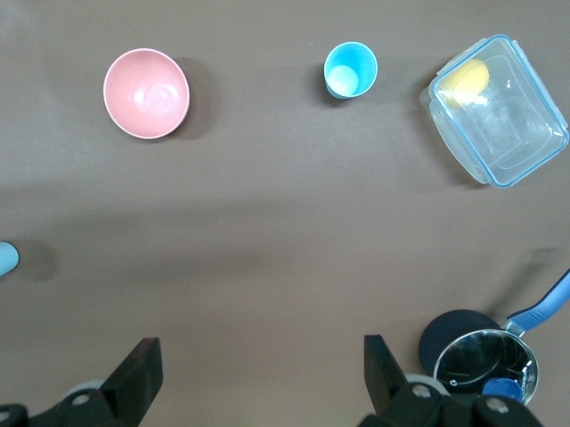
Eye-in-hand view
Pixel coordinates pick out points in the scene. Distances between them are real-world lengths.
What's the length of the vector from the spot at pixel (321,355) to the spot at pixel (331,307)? ~9.9 centimeters
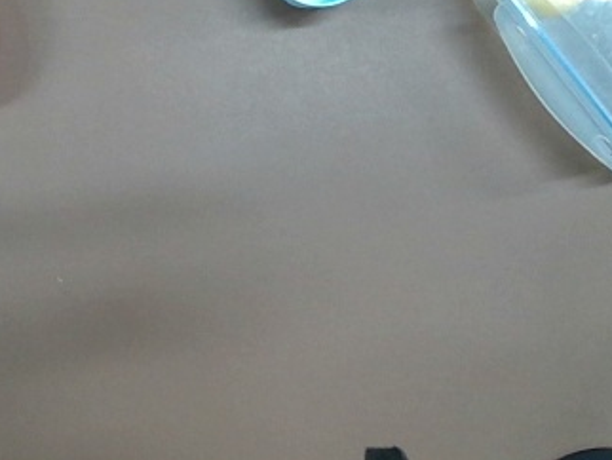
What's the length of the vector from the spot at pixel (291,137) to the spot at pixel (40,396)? ~30.0 centimeters
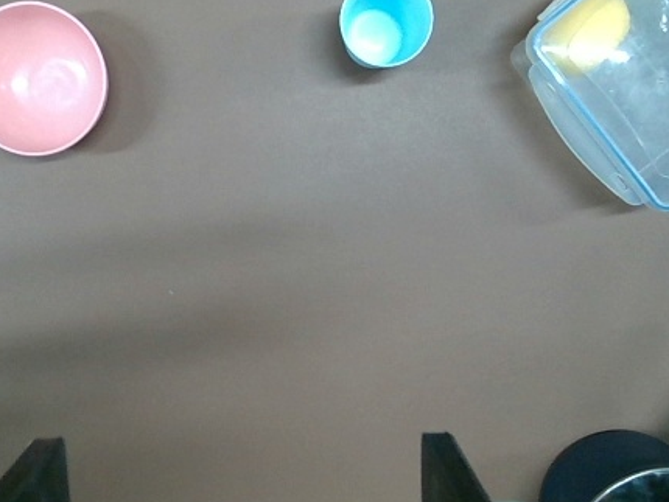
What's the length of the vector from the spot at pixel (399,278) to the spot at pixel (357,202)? ~8.7 centimeters
